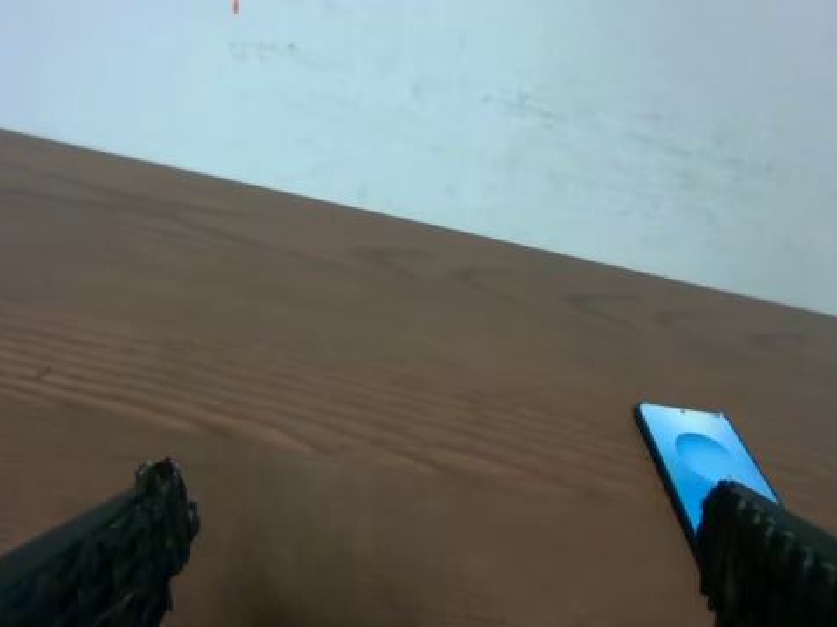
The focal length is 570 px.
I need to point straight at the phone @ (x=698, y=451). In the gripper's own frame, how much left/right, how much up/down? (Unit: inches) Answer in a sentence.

In gripper coordinates, pointing the fingers straight at the phone @ (x=698, y=451) calls for a shift of 6.8 in right and 7.1 in down.

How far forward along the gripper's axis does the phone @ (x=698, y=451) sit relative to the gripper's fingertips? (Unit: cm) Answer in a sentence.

For the fingertips to be even with the phone @ (x=698, y=451), the arm must advance 23.2 cm.

